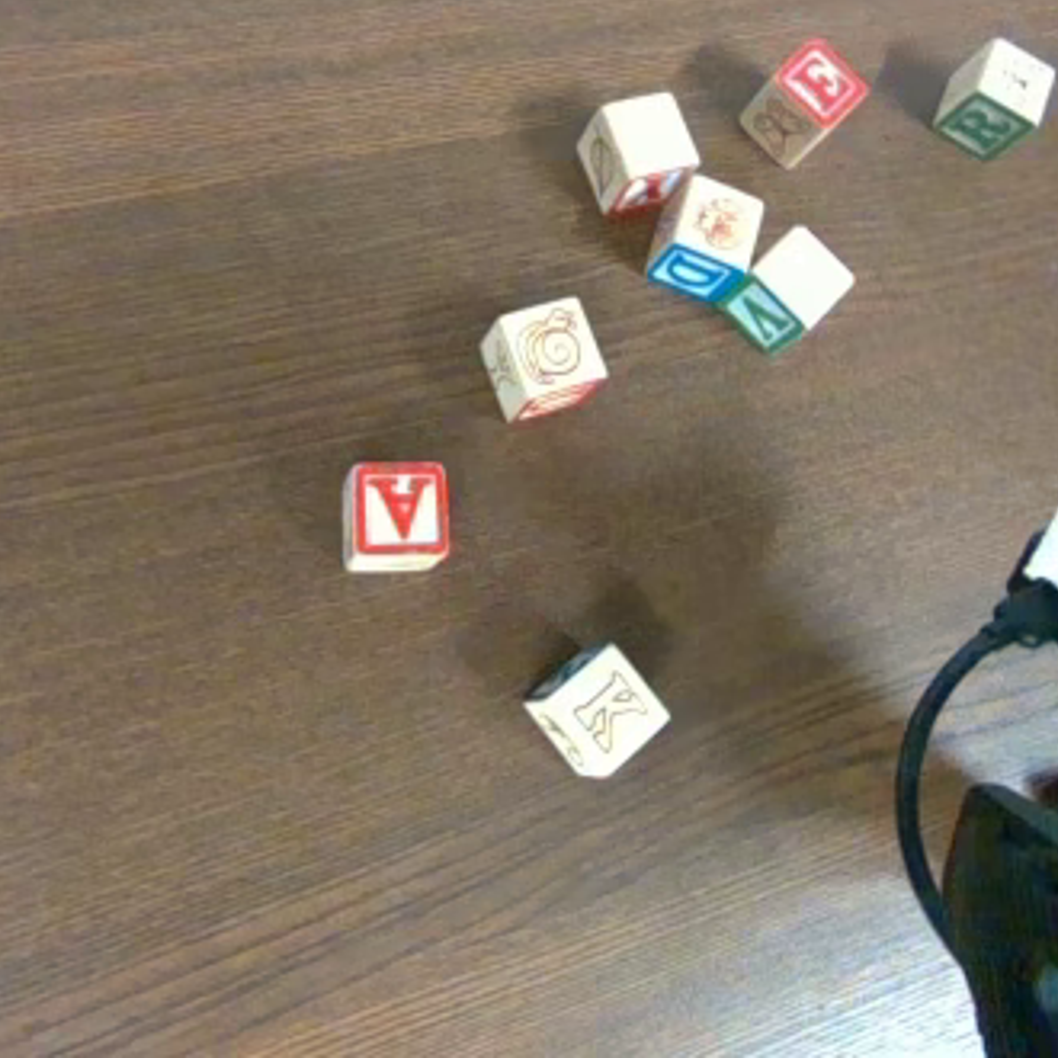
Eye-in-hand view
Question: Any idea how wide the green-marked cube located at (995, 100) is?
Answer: 3.9 centimeters

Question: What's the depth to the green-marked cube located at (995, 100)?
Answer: 42.1 centimeters

